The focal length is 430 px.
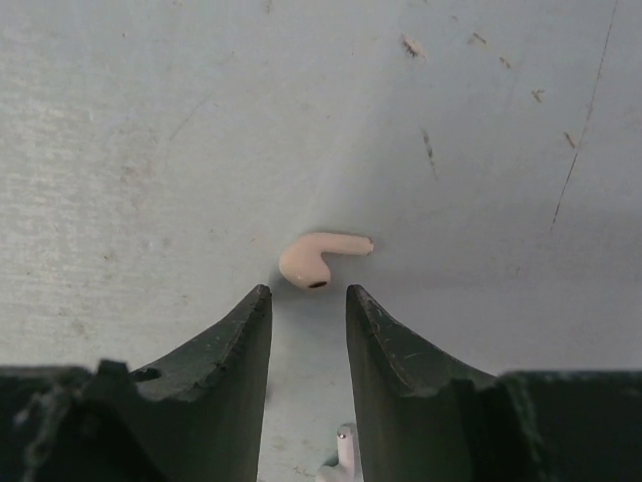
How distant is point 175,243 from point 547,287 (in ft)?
0.444

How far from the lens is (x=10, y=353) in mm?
153

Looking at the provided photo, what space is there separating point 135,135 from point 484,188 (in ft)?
0.376

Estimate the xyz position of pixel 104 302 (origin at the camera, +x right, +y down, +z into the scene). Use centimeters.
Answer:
(-7.6, 2.2, 15.0)

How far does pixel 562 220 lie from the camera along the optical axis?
6.05 inches

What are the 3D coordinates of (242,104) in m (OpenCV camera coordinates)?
(-0.024, -0.042, 0.132)

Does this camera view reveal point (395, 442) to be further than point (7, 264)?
No

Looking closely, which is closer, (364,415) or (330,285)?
(364,415)

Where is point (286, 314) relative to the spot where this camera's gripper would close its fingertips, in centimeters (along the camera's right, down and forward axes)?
(-0.8, 0.9, 0.7)

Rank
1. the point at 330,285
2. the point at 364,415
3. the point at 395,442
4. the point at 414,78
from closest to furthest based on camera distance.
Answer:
the point at 395,442
the point at 364,415
the point at 414,78
the point at 330,285

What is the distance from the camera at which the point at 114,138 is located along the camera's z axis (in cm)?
13.2

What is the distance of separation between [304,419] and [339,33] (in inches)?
5.54

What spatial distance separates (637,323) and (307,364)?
0.129 m

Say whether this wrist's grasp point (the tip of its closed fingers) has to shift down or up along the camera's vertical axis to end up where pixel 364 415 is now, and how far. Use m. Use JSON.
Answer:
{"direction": "down", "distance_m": 0.026}

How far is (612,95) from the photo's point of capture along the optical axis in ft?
0.462

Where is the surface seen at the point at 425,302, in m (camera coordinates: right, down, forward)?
(0.038, 0.023, 0.160)

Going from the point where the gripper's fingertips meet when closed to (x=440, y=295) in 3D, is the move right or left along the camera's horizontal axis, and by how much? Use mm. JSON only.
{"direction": "right", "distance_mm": 49}

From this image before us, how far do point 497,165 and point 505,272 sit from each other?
0.040 meters

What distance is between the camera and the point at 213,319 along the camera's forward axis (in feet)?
0.509

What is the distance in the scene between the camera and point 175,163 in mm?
136

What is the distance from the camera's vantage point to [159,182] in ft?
0.452

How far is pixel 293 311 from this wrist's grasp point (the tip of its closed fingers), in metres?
0.012

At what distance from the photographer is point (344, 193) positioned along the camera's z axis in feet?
0.472

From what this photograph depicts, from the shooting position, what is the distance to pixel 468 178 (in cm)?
14.6

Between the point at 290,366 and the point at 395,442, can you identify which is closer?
the point at 395,442

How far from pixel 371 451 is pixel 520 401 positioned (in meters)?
0.073

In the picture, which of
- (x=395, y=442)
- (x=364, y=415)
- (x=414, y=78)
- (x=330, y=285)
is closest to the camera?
(x=395, y=442)
